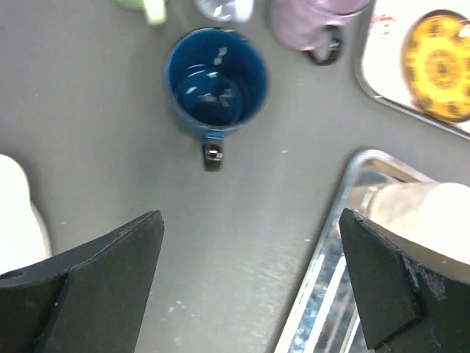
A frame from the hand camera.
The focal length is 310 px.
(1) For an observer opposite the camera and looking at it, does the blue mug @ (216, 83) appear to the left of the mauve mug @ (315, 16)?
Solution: No.
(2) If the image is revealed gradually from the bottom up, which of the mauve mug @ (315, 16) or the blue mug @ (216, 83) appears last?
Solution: The mauve mug.
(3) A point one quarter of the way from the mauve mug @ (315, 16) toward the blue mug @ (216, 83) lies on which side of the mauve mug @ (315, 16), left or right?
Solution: Left.
